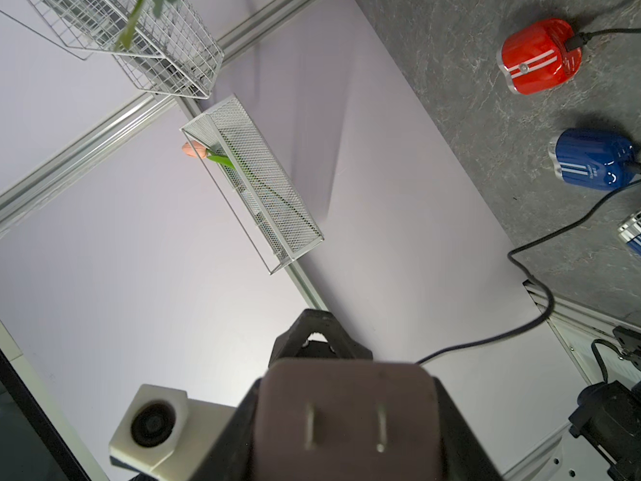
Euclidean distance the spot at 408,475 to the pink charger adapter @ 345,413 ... 0.6 in
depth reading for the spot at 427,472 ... 2.7 in
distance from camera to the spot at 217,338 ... 28.0 in
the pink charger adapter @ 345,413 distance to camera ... 2.9 in
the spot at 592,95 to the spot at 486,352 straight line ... 21.7 in
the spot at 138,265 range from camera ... 27.8 in
